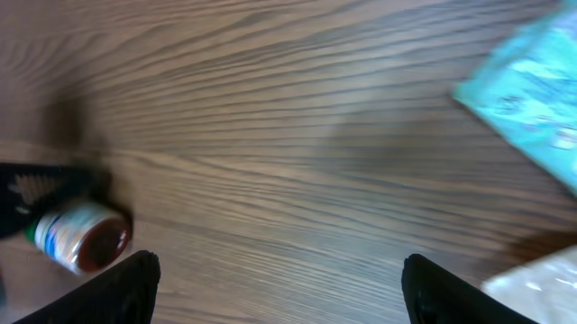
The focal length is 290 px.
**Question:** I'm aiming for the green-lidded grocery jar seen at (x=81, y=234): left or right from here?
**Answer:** left

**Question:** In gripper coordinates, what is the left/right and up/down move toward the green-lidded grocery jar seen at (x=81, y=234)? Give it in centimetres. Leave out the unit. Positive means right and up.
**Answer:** [-20.0, -11.2]

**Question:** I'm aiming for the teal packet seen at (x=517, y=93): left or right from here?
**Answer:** right

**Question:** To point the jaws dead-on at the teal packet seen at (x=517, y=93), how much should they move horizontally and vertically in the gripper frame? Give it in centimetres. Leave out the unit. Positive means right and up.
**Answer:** [12.2, 4.0]

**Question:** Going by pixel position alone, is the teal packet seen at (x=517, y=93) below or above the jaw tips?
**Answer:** above

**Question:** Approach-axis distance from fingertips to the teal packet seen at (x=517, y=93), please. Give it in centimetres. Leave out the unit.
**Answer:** 8.3

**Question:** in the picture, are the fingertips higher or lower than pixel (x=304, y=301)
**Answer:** higher

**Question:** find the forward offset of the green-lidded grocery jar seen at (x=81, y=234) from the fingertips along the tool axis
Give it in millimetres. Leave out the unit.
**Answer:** 154

